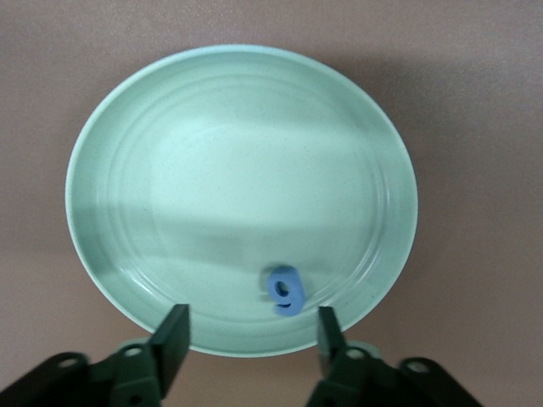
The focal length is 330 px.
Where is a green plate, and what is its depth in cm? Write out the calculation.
Position in the image: (237, 170)
Endpoints: (79, 134), (403, 265)
Apparent size = sqrt((403 - 79)^2 + (265 - 134)^2) = 349 px
Actual size ≈ 19.3 cm
Depth = focal length * actual size / apparent size = 330 * 19.3 / 349 = 18.2 cm
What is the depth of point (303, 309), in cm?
23.3
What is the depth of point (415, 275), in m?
0.24
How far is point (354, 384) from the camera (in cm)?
9.7
